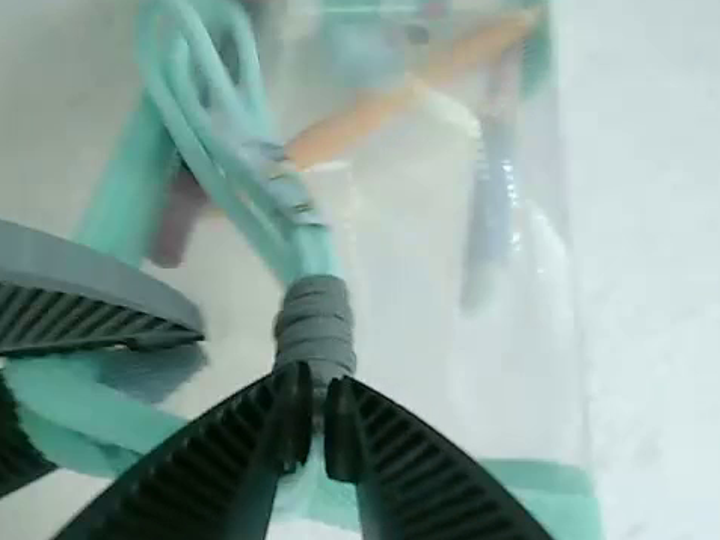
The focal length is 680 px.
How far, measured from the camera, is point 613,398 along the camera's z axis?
0.986ft

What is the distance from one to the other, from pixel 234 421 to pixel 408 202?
0.17 m

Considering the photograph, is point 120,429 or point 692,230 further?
point 692,230

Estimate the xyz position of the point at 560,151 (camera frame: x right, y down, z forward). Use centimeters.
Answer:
(8.1, -4.8, 27.9)

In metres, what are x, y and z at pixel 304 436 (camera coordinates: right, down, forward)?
(-0.010, 0.030, 0.123)

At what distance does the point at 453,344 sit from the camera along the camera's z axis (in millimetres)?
283

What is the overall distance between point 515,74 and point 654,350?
13.5 cm

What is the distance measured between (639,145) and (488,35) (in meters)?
0.08

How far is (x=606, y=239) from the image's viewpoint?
289mm

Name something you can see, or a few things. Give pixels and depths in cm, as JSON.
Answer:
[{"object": "pouch", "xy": [529, 264], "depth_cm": 28.5}, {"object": "orange pen", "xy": [415, 92], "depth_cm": 26.5}]

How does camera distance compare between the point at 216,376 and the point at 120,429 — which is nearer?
the point at 120,429

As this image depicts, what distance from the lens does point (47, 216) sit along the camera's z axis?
0.24 metres

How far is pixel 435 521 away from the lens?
3.56 inches

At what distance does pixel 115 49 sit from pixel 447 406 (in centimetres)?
18.8

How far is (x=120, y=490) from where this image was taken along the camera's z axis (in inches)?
3.59

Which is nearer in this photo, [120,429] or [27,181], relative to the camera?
[120,429]

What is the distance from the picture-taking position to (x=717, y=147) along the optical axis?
0.29 metres

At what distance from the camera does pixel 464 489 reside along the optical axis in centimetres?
9.6
